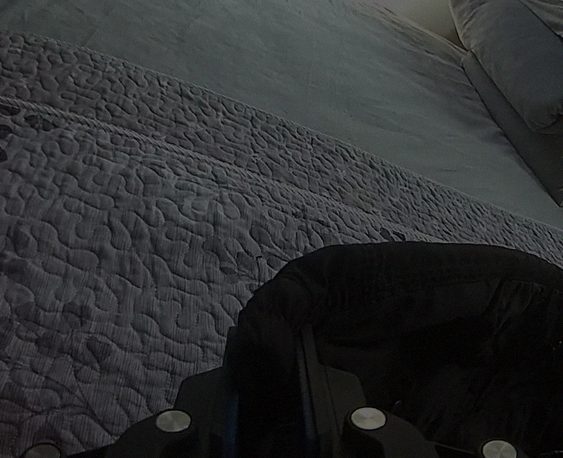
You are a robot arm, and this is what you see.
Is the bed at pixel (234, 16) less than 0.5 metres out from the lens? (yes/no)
no

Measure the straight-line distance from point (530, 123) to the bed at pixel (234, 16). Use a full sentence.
The Euclidean distance from point (530, 123) to the bed at pixel (234, 16) measures 0.800 metres.

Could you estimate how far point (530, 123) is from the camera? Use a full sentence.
In camera coordinates, point (530, 123) has a depth of 0.984 metres.

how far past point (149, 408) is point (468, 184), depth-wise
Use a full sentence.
The camera's distance to point (468, 184) is greater than its distance to point (149, 408) by 0.505 metres.

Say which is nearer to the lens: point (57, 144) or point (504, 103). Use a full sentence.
Comparing point (57, 144) with point (504, 103), the nearer to the camera is point (57, 144).

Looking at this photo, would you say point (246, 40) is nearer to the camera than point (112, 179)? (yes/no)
no

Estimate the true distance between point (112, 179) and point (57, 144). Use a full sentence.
The distance separating point (112, 179) and point (57, 144) is roughly 0.073 metres.

